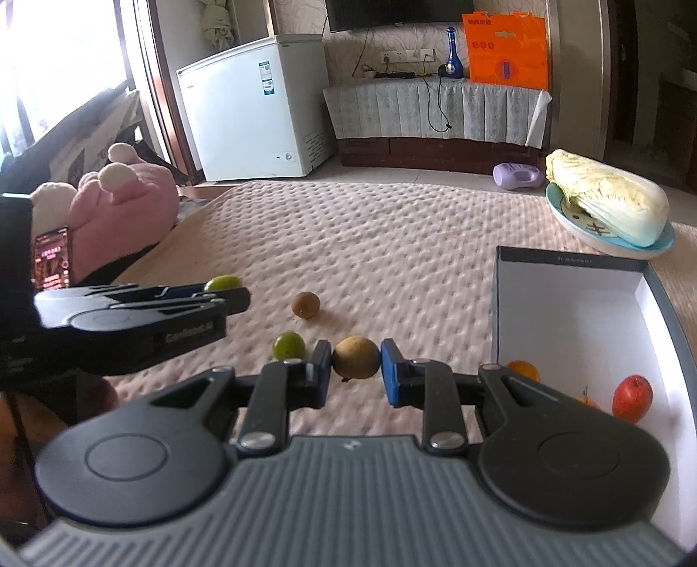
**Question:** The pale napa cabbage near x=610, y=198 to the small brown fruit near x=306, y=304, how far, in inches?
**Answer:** Looks like 14.7 inches.

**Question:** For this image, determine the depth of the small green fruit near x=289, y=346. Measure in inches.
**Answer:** That's 9.7 inches.

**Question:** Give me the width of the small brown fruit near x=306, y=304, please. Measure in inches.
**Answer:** roughly 1.0 inches

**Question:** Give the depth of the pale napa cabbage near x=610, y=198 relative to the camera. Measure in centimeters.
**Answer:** Somewhere near 29.5 centimeters.

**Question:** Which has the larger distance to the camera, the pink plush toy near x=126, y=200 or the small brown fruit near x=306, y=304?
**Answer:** The pink plush toy is more distant.

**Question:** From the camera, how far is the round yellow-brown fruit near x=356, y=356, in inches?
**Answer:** It's 5.0 inches away.

